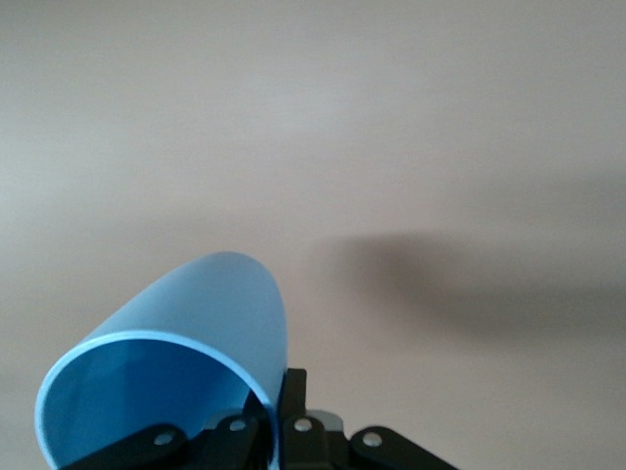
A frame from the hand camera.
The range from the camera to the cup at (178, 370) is 197 mm.
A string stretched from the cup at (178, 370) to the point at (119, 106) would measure 294 mm.
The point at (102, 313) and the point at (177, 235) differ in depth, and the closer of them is the point at (177, 235).
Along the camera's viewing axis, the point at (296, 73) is 328 mm out.
